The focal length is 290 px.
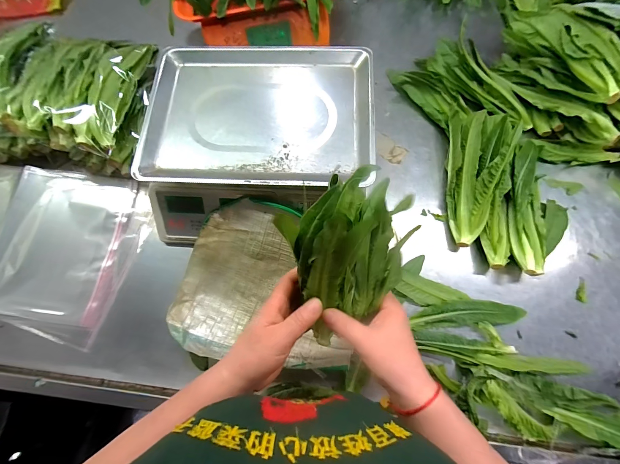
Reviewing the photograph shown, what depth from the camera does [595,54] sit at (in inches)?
17.80

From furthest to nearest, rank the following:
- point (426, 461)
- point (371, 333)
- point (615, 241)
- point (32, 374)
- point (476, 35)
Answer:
point (476, 35), point (615, 241), point (32, 374), point (371, 333), point (426, 461)

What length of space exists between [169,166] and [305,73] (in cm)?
25.4

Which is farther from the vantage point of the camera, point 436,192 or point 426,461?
point 436,192

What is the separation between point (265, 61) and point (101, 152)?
29.6cm

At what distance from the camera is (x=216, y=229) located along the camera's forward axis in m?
0.455

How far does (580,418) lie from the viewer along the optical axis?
0.386 meters

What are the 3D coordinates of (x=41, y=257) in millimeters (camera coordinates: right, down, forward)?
(-446, 43, 479)

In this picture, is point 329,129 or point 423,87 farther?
point 423,87

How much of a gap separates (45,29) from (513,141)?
0.812 meters

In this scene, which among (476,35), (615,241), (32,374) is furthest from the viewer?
(476,35)

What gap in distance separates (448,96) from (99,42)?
62.2cm

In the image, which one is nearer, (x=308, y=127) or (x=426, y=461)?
(x=426, y=461)

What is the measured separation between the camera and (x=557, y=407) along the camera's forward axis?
0.399 m

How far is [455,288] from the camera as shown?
46.6 centimetres

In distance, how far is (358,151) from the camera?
1.339ft

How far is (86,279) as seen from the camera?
48.0 cm

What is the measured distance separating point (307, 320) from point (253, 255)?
0.205m

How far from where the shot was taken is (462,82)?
549mm

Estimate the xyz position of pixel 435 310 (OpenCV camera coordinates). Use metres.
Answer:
(0.194, 0.122, 0.445)

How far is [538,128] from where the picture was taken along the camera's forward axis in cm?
53.1

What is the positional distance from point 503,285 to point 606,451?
22.8 centimetres

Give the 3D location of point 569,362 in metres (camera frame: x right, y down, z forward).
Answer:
(0.387, 0.195, 0.431)
